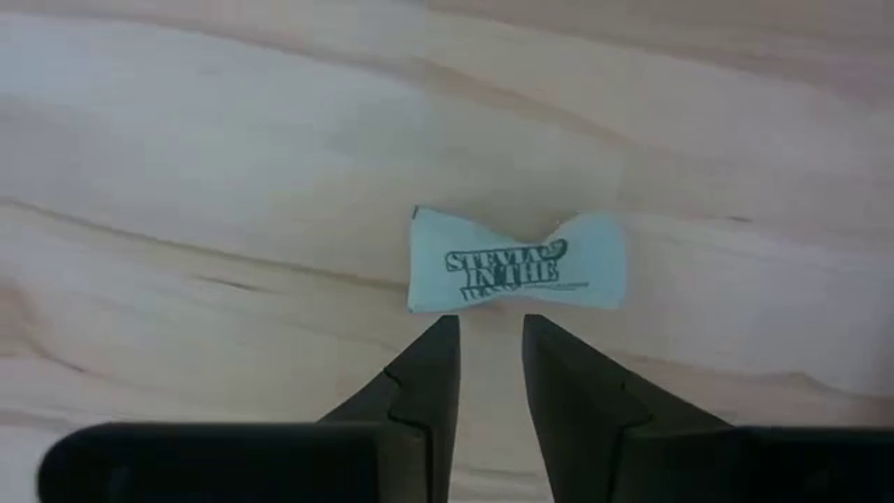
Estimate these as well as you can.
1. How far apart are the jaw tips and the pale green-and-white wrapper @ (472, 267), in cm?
~2.6 cm
